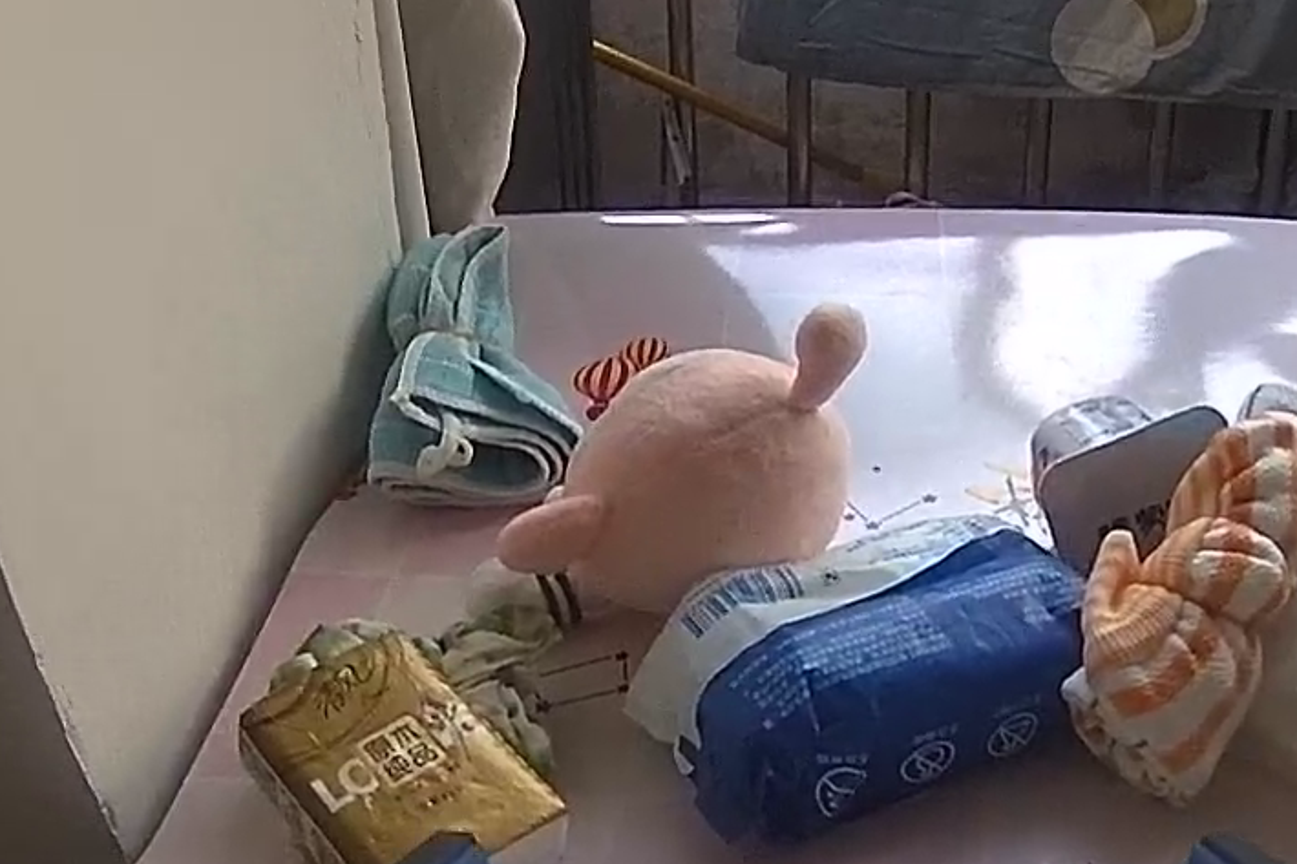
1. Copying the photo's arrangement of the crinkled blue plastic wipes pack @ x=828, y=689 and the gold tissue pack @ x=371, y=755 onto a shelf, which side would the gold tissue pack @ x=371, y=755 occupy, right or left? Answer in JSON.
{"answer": "left"}
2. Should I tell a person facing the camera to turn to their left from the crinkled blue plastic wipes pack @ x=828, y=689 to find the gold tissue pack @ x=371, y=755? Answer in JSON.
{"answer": "no"}
